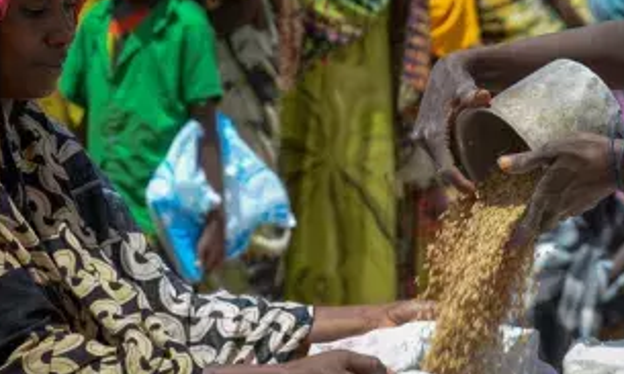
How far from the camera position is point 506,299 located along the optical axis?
12.1ft

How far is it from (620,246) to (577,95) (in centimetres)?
536

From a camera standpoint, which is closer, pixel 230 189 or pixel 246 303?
pixel 246 303

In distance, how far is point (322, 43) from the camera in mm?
7764

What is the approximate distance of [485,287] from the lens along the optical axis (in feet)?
11.8

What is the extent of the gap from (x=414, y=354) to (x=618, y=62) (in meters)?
0.84

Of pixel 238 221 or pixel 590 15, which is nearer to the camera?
pixel 238 221

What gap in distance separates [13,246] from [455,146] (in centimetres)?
104

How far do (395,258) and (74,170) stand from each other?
4.41m

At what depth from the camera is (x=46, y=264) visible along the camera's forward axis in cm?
354

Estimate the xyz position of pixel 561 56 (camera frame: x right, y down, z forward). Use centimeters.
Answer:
(57, -30, 409)

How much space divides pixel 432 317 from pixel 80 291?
786 millimetres

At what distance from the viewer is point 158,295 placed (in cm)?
391

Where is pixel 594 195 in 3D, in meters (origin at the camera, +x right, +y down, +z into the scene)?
(0.54, 0.02, 3.48)

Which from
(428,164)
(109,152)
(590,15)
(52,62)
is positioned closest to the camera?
(52,62)

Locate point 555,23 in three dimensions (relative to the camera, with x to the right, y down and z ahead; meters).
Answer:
(1.30, -0.88, 9.63)

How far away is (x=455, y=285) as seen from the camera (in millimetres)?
3707

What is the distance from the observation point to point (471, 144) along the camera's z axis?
3.96m

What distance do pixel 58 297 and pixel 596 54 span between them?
4.41 ft

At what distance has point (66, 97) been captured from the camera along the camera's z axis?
272 inches

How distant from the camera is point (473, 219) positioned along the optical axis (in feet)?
12.4

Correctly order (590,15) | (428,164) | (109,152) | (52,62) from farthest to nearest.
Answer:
(590,15) → (428,164) → (109,152) → (52,62)

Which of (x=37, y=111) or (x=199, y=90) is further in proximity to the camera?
(x=199, y=90)
